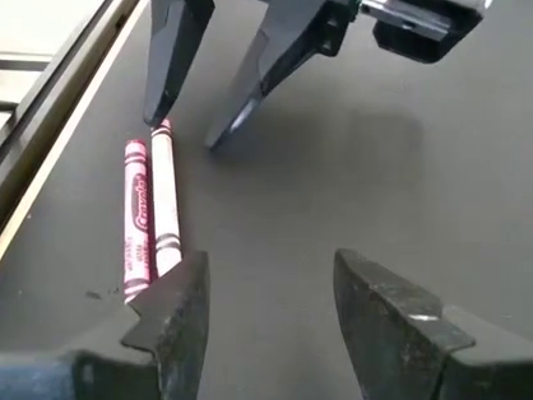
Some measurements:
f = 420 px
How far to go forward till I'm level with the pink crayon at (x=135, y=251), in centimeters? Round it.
4

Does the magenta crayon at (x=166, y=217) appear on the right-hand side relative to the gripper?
Nope

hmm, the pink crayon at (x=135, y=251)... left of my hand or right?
left

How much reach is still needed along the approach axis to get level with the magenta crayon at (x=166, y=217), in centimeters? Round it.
5

